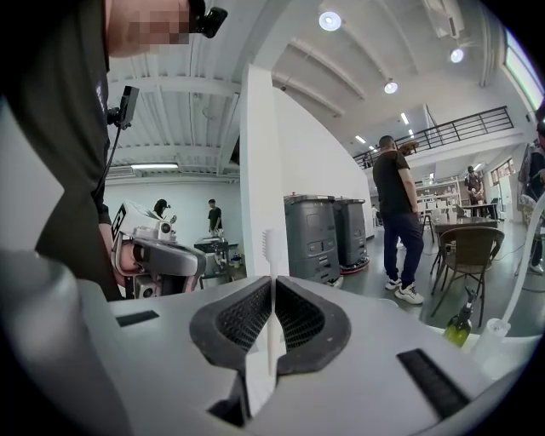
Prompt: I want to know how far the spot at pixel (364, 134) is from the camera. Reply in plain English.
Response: Looks like 5.06 m.

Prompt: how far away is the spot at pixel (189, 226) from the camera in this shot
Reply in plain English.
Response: I'd say 3.57 m.

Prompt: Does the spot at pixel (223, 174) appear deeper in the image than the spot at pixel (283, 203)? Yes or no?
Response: yes

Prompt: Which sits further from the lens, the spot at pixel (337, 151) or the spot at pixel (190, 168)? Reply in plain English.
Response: That would be the spot at pixel (190, 168).

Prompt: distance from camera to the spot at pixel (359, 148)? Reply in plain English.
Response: 6.32 m from the camera.

